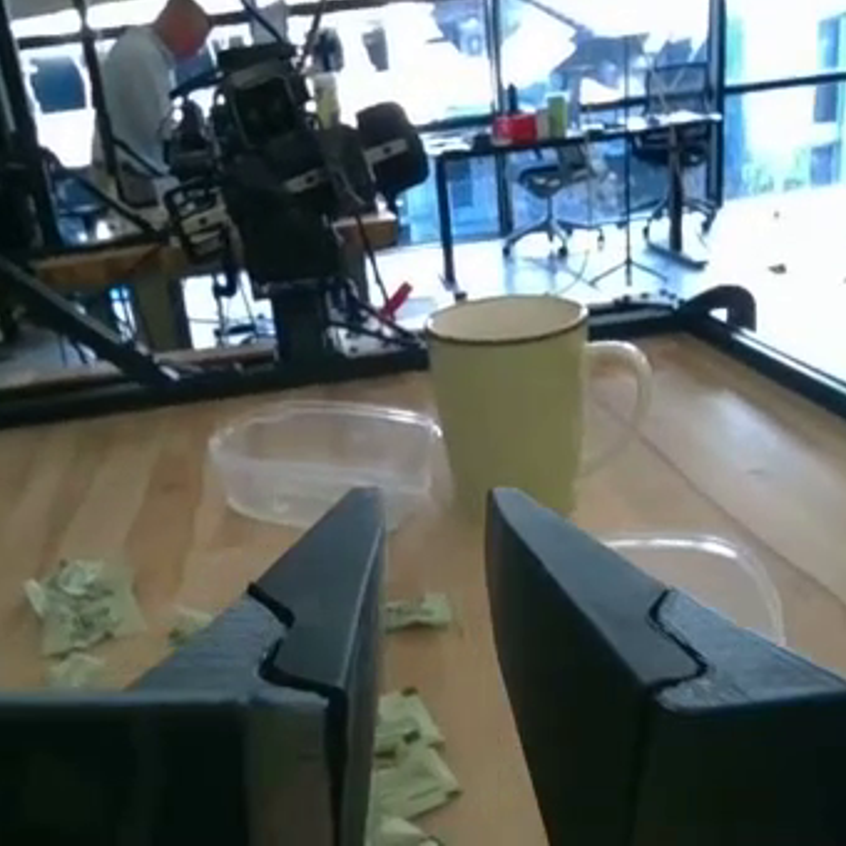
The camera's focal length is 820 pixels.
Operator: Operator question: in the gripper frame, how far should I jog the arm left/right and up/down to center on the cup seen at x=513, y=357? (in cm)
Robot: Right: 6 centimeters / down: 8 centimeters.
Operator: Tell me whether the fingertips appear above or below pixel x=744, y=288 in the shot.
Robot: Below.
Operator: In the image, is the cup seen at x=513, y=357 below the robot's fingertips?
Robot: No.
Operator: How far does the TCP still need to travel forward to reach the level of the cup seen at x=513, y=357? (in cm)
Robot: 32 centimeters.
